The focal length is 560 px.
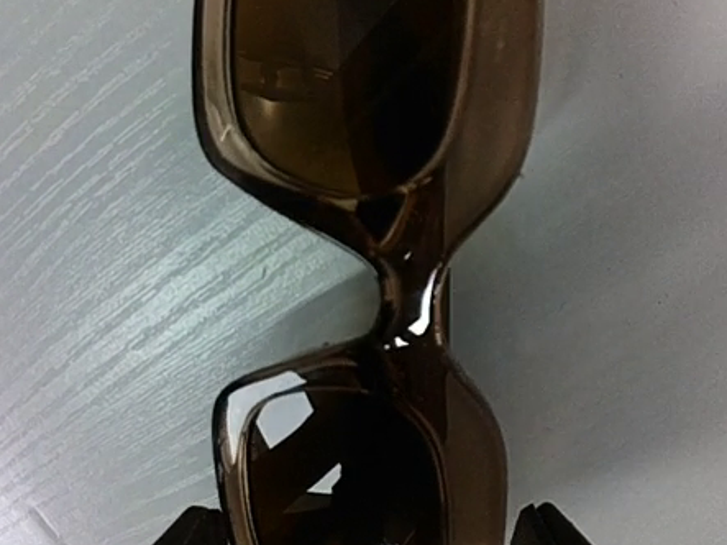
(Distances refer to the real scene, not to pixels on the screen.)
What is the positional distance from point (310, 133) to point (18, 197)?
6.1 centimetres

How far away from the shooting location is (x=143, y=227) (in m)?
0.093

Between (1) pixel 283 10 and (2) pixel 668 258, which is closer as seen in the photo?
(1) pixel 283 10

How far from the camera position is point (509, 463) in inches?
3.99

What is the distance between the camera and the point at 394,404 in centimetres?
8.4

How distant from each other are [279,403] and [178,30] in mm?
64

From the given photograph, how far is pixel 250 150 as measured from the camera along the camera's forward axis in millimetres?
74

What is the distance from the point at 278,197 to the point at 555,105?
0.048 metres

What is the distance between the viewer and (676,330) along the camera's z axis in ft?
0.312

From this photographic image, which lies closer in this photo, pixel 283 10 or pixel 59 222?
pixel 283 10

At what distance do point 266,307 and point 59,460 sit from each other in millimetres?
60

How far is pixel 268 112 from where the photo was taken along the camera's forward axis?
7.3 cm

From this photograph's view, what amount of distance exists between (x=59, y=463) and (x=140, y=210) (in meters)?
0.060

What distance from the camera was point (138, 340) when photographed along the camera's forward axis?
0.320 feet

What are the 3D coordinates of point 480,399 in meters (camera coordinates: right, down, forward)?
(0.020, 0.022, 0.096)

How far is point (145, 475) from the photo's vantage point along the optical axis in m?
0.104

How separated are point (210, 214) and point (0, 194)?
4.4 centimetres

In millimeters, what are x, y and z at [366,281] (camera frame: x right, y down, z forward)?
(1, 1, 94)

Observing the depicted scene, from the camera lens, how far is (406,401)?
0.085m

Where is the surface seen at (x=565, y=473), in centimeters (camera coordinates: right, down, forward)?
(4.0, 4.0, 10.2)
